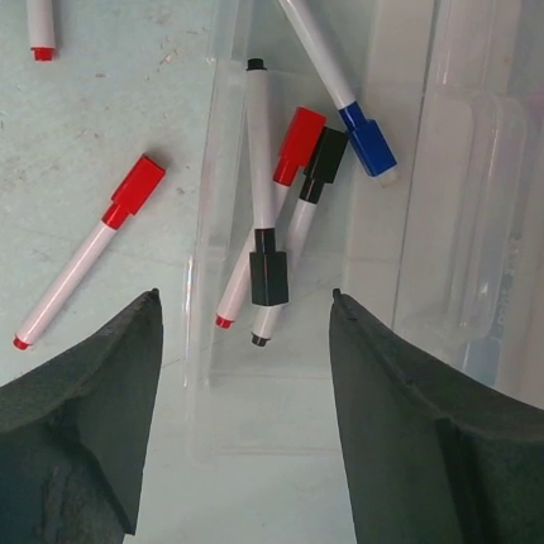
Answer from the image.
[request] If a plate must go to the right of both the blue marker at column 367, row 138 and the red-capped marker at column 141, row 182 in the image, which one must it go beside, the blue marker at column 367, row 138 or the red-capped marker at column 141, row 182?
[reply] The blue marker
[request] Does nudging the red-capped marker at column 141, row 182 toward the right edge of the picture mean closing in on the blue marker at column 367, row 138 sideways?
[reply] Yes
